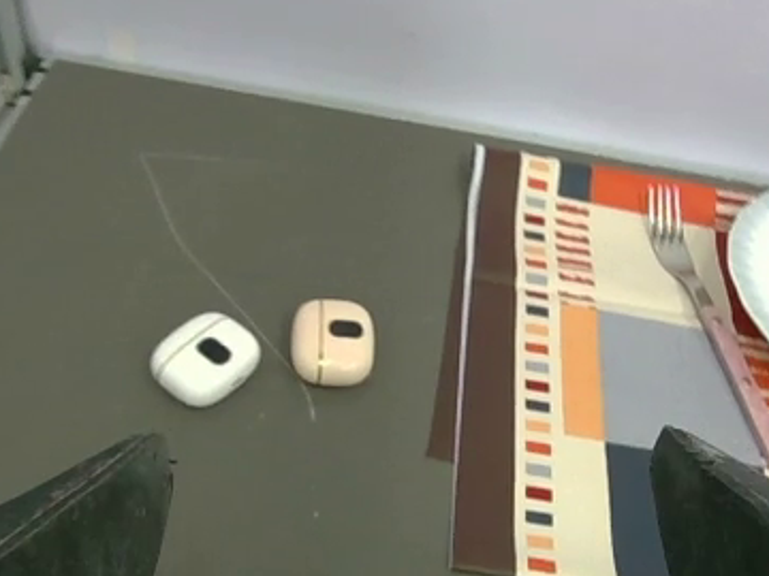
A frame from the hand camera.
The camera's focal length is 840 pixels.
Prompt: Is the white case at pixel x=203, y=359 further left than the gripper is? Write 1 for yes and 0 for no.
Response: 1

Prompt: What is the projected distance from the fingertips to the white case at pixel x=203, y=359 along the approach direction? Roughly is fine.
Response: 19 cm

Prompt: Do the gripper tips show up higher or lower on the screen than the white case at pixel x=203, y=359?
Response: lower

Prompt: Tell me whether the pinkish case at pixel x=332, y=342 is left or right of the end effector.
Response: left

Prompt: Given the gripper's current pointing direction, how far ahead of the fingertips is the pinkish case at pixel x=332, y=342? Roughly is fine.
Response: 21 cm

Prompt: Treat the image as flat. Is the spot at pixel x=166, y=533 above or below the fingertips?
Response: below

